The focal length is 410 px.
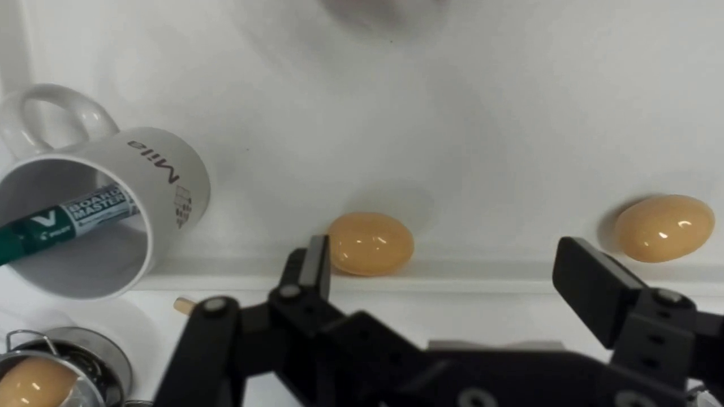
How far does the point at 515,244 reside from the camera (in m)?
0.321

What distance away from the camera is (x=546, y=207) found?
1.023ft

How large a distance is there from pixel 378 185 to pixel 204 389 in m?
0.234

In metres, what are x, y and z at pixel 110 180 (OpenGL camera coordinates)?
(-0.167, 0.017, -0.275)

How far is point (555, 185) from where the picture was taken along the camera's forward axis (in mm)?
307

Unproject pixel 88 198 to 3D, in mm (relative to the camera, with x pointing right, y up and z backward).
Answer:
(-158, 4, -239)

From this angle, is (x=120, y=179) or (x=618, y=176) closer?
(x=120, y=179)

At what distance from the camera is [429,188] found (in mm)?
307

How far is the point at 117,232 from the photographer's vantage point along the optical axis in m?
0.269

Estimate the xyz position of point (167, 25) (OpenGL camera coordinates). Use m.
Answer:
(-0.128, 0.118, -0.272)

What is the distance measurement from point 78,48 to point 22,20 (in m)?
0.037

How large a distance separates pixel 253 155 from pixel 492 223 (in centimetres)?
18.5

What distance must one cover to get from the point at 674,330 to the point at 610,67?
0.802 ft

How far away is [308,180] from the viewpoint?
30.4cm

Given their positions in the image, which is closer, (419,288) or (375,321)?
(375,321)

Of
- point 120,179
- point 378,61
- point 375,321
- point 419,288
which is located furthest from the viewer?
point 419,288

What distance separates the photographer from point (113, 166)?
20.9 cm

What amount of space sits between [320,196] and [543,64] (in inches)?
7.09

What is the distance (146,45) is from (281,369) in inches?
9.91

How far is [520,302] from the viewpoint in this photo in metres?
0.335

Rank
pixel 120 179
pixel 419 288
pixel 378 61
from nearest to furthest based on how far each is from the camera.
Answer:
pixel 120 179 → pixel 378 61 → pixel 419 288

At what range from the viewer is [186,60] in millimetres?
278

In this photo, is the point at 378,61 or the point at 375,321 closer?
the point at 375,321
